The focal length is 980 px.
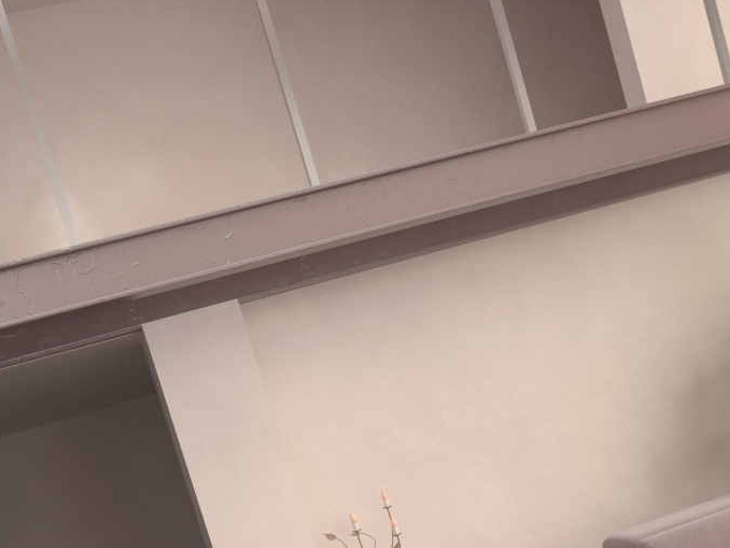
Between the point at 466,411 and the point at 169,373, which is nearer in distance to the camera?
the point at 169,373

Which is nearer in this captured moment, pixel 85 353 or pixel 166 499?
pixel 85 353

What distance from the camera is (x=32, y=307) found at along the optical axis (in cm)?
337

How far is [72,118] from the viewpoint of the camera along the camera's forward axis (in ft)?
20.1

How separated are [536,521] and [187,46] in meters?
3.66

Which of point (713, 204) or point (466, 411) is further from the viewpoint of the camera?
point (713, 204)

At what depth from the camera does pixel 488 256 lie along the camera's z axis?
4.56m

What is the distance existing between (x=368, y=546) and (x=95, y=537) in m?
2.72

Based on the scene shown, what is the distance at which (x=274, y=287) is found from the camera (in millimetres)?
4287

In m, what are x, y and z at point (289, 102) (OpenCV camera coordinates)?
(-0.27, -0.58, 3.74)

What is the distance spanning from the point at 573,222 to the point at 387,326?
3.32 ft

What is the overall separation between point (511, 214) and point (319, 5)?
8.55 ft

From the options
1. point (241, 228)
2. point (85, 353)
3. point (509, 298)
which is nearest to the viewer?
point (241, 228)

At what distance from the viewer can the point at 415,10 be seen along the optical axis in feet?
22.3

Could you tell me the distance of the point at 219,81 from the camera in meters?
6.39

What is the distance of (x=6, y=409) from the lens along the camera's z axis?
5.07 meters

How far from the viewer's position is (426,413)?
4.33m

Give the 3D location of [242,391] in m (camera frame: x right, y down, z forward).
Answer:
(-0.50, 0.47, 3.99)

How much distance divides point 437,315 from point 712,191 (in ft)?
4.90

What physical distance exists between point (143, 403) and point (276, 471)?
2.70 meters

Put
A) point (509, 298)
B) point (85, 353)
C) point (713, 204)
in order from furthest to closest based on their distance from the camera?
point (713, 204)
point (509, 298)
point (85, 353)

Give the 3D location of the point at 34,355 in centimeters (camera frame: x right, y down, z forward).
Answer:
(-133, 32, 397)

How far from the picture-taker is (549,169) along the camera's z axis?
154 inches
